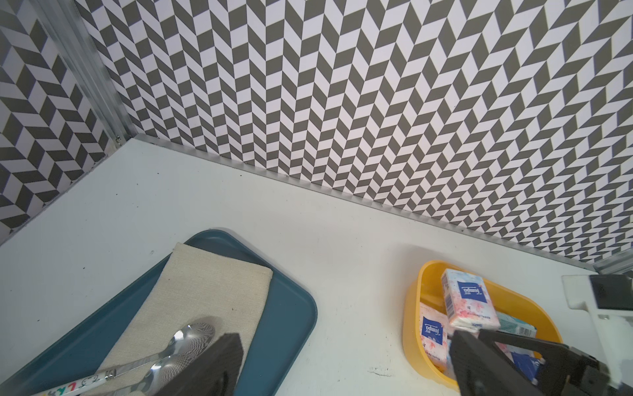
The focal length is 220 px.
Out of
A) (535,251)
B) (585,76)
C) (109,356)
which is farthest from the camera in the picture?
(535,251)

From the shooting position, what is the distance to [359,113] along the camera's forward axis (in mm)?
365

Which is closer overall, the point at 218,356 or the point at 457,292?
the point at 218,356

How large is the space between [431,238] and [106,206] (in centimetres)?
61.1

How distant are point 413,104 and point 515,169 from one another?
0.787 ft

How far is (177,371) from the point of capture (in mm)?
248

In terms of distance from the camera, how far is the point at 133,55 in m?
0.345

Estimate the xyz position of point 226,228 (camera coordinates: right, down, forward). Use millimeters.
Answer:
(-181, 36, 385)

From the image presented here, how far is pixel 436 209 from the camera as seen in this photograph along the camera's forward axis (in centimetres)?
50.6

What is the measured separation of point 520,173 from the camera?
0.418 m

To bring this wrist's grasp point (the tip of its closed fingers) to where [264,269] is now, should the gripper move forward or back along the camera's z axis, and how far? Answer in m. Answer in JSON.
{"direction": "forward", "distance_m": 0.237}

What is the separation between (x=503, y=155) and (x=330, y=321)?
0.403 metres

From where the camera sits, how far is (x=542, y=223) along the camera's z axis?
1.651 feet

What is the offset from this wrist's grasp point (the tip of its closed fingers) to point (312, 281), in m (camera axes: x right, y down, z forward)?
(-0.030, 0.065, 0.273)

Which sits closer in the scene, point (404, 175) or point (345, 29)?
point (345, 29)

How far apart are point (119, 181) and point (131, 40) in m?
0.213

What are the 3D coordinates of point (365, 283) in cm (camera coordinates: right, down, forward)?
(6.1, 12.5, 39.0)

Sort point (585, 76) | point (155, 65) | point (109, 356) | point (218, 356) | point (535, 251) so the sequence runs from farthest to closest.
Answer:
point (535, 251)
point (155, 65)
point (585, 76)
point (109, 356)
point (218, 356)

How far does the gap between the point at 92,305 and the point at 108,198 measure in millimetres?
167

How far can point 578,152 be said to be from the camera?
0.375 metres

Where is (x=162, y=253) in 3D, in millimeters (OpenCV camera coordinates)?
(-257, 66, 334)

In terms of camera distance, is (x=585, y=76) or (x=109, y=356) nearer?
(x=109, y=356)

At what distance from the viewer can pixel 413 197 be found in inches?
19.14

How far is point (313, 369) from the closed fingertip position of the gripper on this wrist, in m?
0.255

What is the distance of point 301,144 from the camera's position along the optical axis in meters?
0.418

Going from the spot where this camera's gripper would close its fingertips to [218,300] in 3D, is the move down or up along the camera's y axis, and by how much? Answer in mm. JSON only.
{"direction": "down", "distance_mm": 70}

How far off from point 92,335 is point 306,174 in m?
0.375
